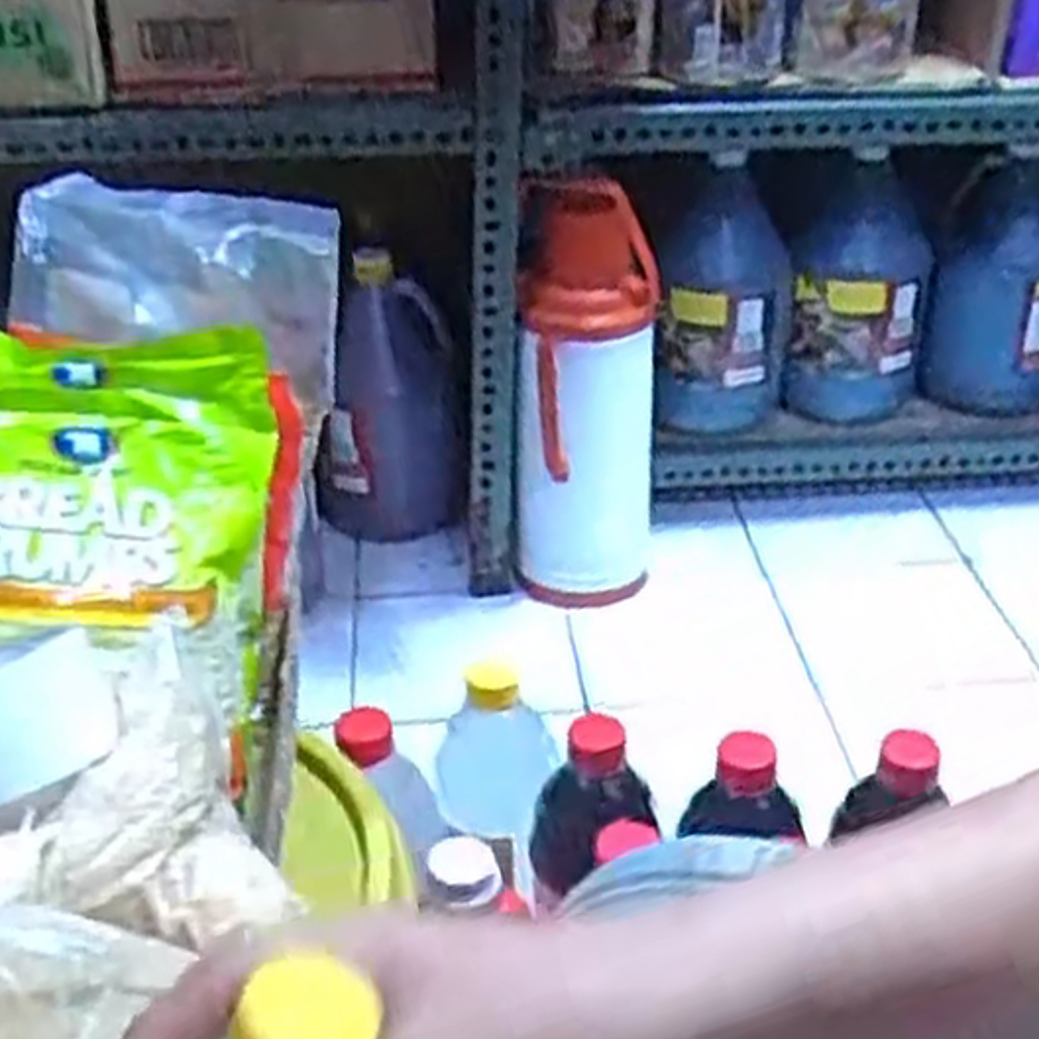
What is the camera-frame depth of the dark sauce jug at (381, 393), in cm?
146.4
